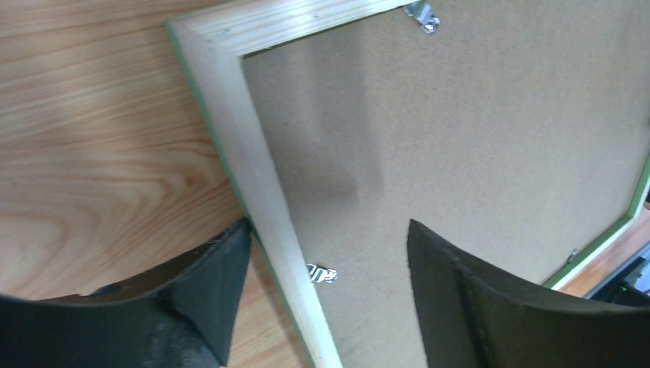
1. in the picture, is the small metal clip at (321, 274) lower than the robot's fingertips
yes
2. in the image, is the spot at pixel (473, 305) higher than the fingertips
no
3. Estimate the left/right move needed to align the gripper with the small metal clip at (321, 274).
left by 4 mm
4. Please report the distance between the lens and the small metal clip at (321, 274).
approximately 175 mm
